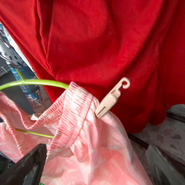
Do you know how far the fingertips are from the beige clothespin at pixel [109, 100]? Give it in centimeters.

Distance is 5.9 cm.

